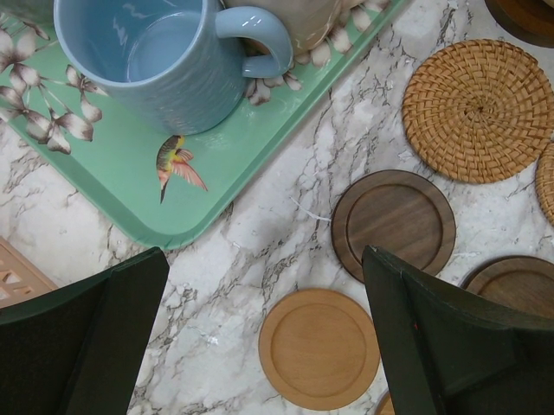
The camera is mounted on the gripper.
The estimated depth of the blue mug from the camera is 19.8 centimetres.
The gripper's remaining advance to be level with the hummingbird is 12.5 centimetres.
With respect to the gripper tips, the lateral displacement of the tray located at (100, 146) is 14.0 centimetres to the left.
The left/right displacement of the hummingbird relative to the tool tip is 7.8 centimetres to the left.
